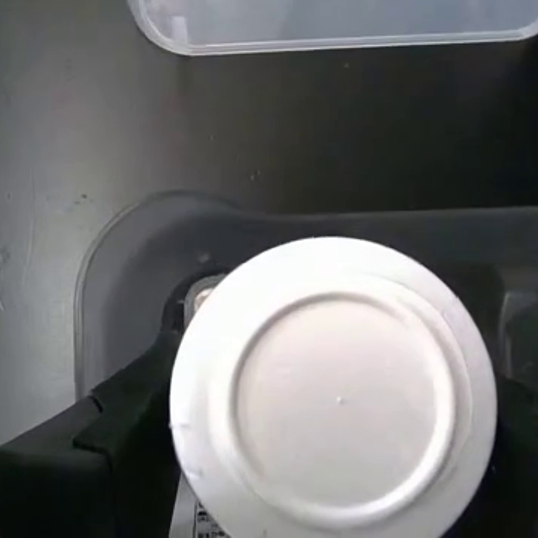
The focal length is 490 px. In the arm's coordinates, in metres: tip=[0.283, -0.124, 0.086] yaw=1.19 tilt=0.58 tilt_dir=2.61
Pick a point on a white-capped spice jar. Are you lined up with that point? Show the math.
White-capped spice jar: at (334, 404)
Spot straight below the gripper: (291, 358)
Offset right in the image ≈ -0.002 m
Offset up in the image ≈ -0.008 m
Image right, in the arm's axes = (cos(yaw), sin(yaw)) = (cos(1.19), sin(1.19)) = (0.372, 0.928)
Image up, in the arm's axes = (-sin(yaw), cos(yaw)) = (-0.928, 0.372)
Move = offset right × image right + offset up × image up = -0.002 × (0.372, 0.928) + (-0.008) × (-0.928, 0.372) = (0.007, -0.005) m
Target = tip + move = (0.283, -0.124) + (0.007, -0.005) = (0.290, -0.129) m
Length of the move = √(0.007² + (-0.005)²) = 0.009 m
Lined up (within 0.02 m)? 0.009 < 0.02, so yes
